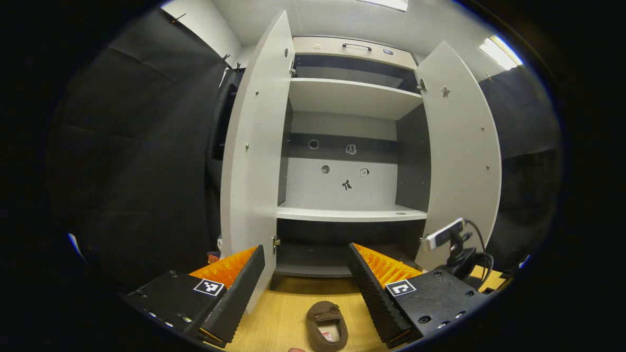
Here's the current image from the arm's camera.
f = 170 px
Who is nearer to the camera, the surface at (407, 125) or the surface at (249, 67)? Tell me briefly.
Answer: It looks like the surface at (249, 67) is nearer.
How far away does the surface at (195, 149) sit from the point where this was shot? (Unit: cm) Tell me briefly.
Answer: Estimated at 71.0 cm.
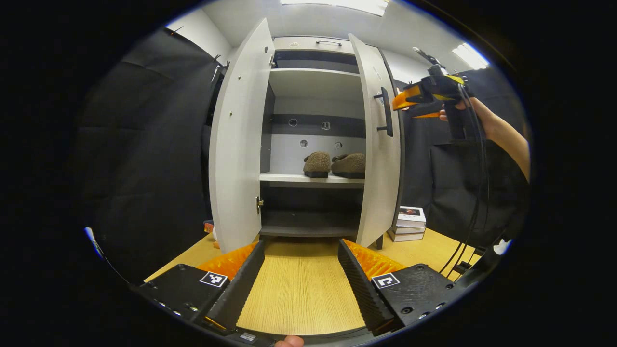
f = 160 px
Who is nearer to the camera, the surface at (392, 254) or the surface at (361, 122)? Tell me briefly.
Answer: It looks like the surface at (392, 254) is nearer.
How far away does the surface at (283, 224) sit from the point where this was shot? (Unit: cm) Tell me briefly.
Answer: Estimated at 50.1 cm.
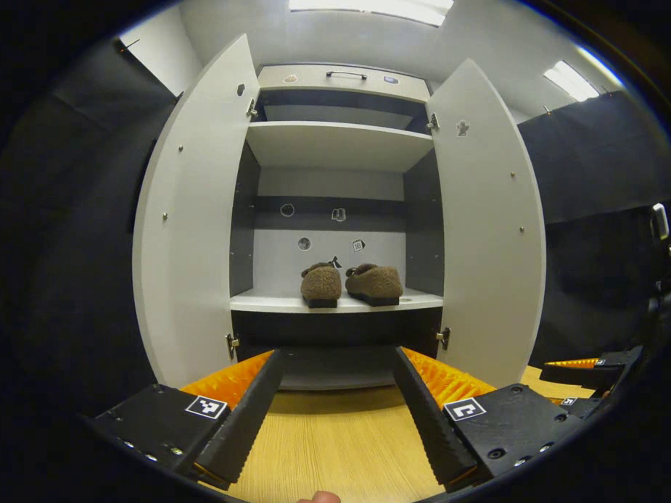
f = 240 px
Who is nearer to the camera, the surface at (183, 111) or the surface at (460, 395)? Tell me briefly.
Answer: It looks like the surface at (460, 395) is nearer.
How far away does the surface at (431, 383) sit from the point where this was shot? (Unit: cm) Tell me briefly.
Answer: Estimated at 9.4 cm.
